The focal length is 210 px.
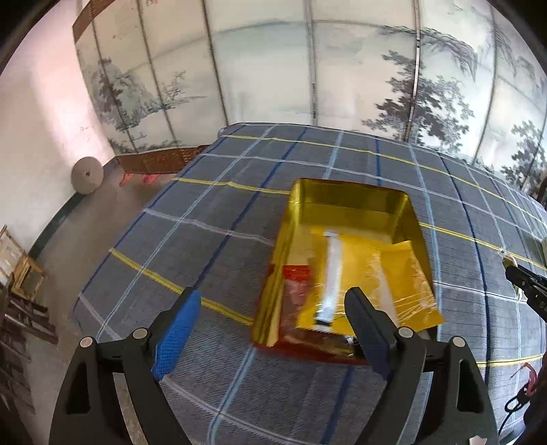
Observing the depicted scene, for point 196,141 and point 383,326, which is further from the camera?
point 196,141

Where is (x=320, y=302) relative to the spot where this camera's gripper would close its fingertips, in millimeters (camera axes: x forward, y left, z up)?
(7, -33, -13)

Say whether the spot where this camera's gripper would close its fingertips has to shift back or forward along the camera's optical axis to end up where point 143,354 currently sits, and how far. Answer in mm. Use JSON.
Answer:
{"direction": "back", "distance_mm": 74}

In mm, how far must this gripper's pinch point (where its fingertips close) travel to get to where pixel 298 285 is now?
68

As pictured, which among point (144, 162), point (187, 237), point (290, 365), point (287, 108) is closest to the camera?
point (290, 365)

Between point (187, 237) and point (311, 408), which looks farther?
point (187, 237)

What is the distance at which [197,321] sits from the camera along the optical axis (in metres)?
0.219

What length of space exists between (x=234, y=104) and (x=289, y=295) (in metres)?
1.131

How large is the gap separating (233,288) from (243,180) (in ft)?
0.740

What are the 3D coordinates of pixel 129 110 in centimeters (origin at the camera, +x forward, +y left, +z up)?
(114.1, 110.2, 94.0)

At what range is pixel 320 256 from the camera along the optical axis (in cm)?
16.6

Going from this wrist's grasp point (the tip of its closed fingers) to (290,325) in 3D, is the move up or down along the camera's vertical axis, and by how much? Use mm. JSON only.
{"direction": "down", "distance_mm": 43}

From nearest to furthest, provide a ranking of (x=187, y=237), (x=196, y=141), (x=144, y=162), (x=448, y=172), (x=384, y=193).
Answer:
(x=384, y=193)
(x=187, y=237)
(x=448, y=172)
(x=196, y=141)
(x=144, y=162)

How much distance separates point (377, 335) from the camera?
0.070 metres

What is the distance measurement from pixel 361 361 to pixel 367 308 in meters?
0.093

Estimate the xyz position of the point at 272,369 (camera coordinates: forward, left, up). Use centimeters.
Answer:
(18.0, 0.0, -13.6)

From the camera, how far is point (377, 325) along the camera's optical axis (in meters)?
0.075

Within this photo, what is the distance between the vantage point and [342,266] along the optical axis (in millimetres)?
159

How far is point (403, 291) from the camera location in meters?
0.157

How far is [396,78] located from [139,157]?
1963mm

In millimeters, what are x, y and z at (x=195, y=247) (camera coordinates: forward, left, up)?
(295, 114, -22)

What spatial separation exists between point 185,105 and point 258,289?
4.255ft

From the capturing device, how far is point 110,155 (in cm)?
212.6

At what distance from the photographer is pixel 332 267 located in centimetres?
15.5

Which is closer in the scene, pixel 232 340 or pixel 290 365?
pixel 290 365

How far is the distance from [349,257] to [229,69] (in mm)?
1126

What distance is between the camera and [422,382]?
13.9 cm
